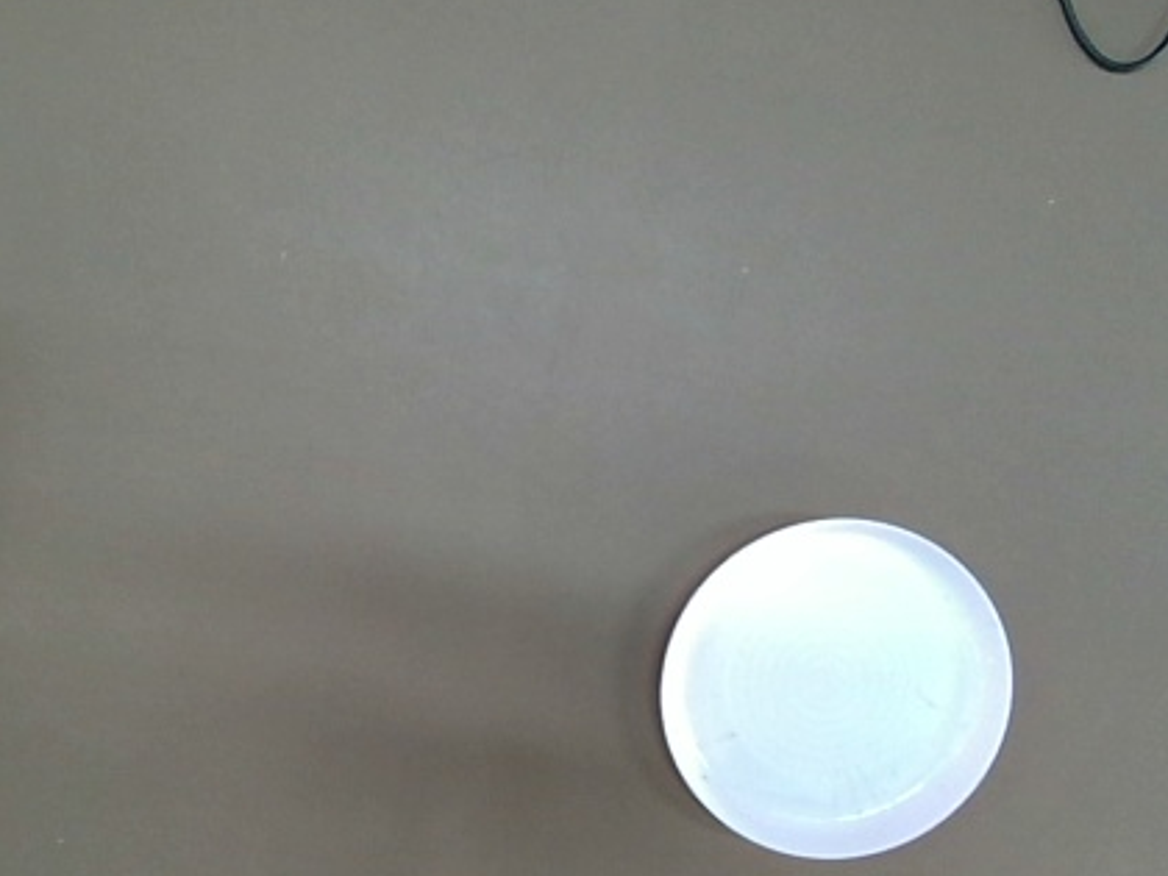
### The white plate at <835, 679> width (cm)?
Approximately 18.9cm.

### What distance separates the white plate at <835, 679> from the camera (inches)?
Around 23.1in.

